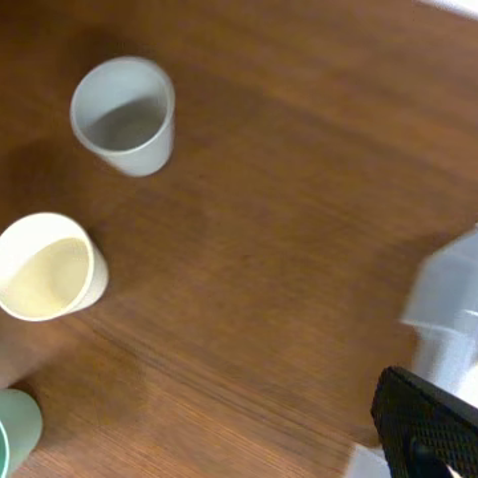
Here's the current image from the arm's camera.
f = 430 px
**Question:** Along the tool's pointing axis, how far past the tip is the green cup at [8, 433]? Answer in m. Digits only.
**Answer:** 0.137

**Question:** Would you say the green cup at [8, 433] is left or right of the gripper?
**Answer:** left

